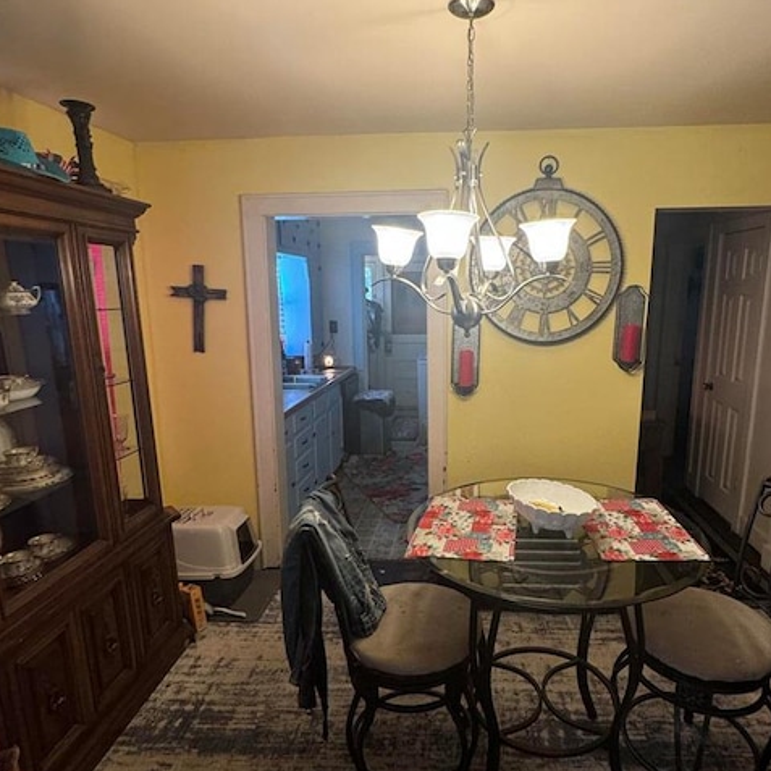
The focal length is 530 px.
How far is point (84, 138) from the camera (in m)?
1.906
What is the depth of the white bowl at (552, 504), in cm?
192.9
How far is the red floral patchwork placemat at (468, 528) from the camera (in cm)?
184.0
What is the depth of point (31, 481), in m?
1.759
